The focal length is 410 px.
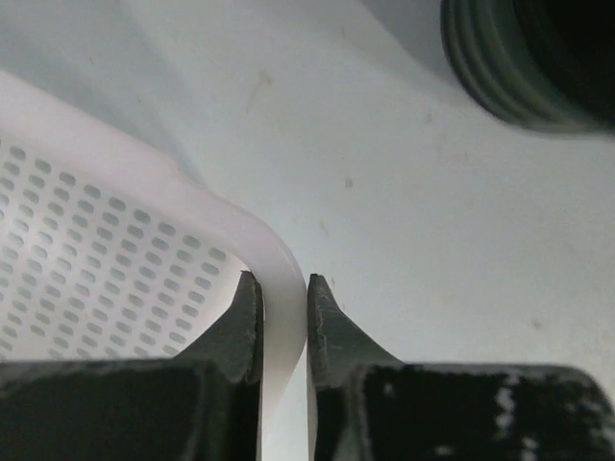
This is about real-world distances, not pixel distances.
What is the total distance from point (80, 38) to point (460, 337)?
0.888ft

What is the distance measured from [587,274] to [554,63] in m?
0.159

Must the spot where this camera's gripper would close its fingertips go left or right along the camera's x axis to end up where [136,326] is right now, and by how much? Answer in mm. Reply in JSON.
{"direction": "left", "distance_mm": 68}

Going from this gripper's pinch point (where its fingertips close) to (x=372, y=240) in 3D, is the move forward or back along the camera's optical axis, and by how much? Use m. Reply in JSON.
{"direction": "forward", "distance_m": 0.084}

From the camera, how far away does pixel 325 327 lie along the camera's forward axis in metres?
0.092

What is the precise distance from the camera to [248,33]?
21.6 centimetres

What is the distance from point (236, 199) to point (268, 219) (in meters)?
0.021

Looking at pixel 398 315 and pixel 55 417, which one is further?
pixel 398 315

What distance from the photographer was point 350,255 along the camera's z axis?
0.235m

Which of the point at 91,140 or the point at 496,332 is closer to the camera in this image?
the point at 91,140

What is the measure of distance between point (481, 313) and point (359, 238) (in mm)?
83

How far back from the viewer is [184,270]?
0.539 ft

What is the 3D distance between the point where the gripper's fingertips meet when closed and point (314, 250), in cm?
8.7

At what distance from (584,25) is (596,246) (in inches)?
5.25

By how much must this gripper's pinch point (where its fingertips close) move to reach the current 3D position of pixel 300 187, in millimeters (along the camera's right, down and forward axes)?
(2, -42, 80)

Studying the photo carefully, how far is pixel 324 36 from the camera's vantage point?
0.705 ft

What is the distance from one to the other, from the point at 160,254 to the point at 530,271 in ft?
0.645

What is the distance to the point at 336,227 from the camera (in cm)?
23.3

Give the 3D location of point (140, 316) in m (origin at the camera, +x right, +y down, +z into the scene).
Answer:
(-0.072, 0.037, 0.175)

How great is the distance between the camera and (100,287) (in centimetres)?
17.5

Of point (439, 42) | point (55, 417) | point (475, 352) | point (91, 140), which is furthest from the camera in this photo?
point (475, 352)

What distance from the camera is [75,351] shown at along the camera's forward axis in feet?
0.610

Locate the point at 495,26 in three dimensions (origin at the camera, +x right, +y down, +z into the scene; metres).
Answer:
(0.056, -0.061, 0.125)

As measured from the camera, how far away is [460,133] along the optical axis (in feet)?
0.725

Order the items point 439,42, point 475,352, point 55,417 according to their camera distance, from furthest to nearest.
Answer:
1. point 475,352
2. point 439,42
3. point 55,417

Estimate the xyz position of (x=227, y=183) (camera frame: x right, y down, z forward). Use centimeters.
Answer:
(-4.5, -2.6, 23.0)
